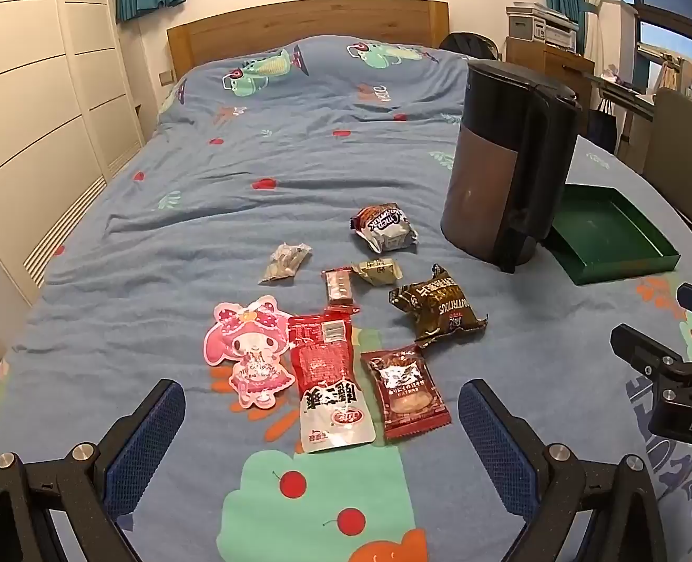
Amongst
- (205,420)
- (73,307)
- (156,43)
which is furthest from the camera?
(156,43)

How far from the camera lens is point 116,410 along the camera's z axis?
0.246m

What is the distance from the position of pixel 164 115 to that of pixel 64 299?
3.544ft

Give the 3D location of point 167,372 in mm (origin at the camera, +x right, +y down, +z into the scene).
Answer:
(-178, 92, 280)

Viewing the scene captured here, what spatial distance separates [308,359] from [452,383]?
0.132 meters

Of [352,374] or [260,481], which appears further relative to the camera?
[352,374]

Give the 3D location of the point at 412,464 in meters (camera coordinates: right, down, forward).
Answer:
(0.054, 0.140, 0.217)

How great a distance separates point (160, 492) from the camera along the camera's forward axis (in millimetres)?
191

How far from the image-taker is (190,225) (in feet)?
1.477

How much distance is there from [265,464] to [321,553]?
85 millimetres

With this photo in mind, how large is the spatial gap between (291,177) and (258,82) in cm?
87.4

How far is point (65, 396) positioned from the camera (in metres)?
0.249

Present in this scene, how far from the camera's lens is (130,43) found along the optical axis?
44.91 inches

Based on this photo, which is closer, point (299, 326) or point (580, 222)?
point (299, 326)

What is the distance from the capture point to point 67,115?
2.465 feet

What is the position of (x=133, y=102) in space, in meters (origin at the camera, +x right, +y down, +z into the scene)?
(-1.156, -1.021, 1.309)

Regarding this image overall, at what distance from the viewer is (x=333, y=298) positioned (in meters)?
0.329

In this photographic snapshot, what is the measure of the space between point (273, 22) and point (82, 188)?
1255 mm

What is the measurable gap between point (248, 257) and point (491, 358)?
305 millimetres

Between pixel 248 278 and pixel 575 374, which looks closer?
pixel 575 374

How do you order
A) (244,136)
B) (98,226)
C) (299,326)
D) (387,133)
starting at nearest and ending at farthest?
(299,326) < (98,226) < (387,133) < (244,136)

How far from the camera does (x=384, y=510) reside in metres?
0.190

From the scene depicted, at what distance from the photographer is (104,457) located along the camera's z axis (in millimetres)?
55
